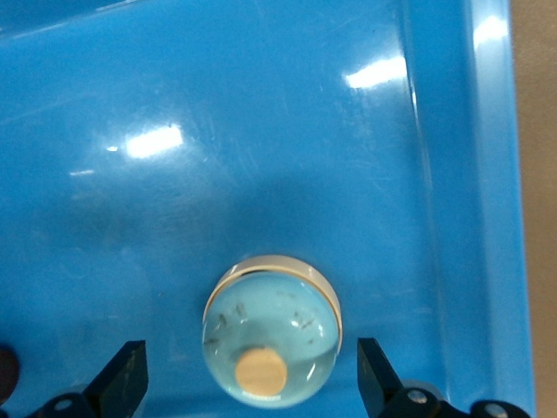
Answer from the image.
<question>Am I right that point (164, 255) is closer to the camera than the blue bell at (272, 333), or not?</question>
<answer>nope</answer>
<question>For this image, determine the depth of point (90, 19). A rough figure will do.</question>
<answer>About 16 centimetres.</answer>
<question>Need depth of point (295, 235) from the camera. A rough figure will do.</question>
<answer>Estimated at 17 centimetres.</answer>
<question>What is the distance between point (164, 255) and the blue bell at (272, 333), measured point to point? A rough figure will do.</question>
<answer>Close to 7 centimetres.</answer>
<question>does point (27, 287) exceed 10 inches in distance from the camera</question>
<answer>nope</answer>
